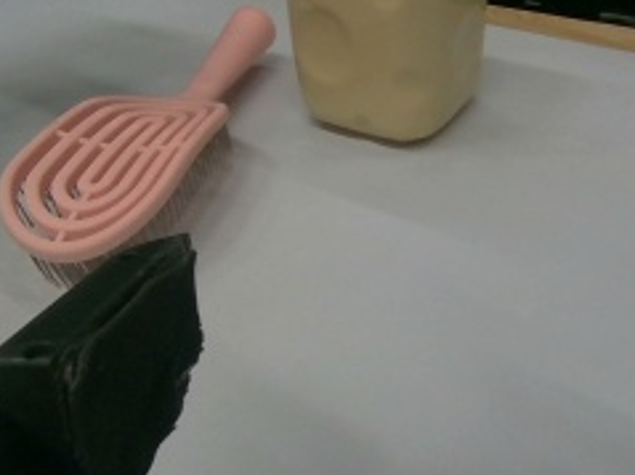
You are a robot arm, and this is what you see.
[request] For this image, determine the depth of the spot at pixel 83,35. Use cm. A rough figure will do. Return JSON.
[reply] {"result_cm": 47}
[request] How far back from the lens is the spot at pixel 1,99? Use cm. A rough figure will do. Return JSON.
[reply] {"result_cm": 39}
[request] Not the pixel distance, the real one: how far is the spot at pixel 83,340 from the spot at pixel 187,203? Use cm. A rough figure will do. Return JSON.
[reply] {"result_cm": 21}
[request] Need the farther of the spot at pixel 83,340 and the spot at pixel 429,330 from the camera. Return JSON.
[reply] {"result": "spot at pixel 429,330"}
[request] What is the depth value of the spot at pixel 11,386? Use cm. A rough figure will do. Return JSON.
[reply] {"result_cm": 6}
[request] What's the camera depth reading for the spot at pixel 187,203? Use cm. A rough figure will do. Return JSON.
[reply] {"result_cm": 27}
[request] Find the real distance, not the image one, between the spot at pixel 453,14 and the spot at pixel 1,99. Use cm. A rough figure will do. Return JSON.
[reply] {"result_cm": 29}
